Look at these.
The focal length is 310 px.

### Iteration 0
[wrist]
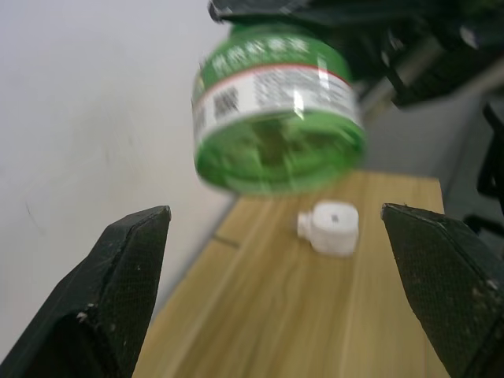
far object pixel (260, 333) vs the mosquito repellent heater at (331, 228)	The mosquito repellent heater at (331, 228)

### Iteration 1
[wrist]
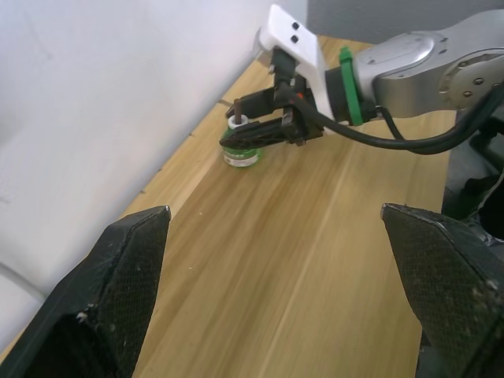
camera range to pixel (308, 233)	29 centimeters
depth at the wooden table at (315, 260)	27 centimeters

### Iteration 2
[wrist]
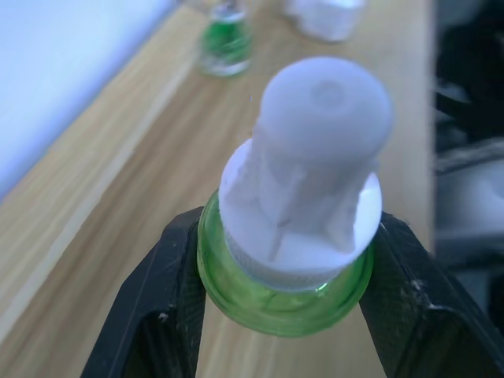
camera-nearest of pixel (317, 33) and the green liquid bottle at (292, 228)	The green liquid bottle at (292, 228)
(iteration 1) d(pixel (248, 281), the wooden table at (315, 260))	6 centimeters
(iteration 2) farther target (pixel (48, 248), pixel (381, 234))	Pixel (48, 248)
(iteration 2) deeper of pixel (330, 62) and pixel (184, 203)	Pixel (184, 203)
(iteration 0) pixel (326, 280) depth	35 centimeters
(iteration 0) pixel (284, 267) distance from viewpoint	37 centimeters
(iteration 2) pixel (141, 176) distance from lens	22 centimeters
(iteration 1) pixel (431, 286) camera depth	7 centimeters
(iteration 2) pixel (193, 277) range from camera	7 centimeters
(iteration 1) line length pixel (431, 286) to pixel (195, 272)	23 centimeters
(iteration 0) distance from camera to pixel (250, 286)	35 centimeters
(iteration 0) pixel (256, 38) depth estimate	9 centimeters
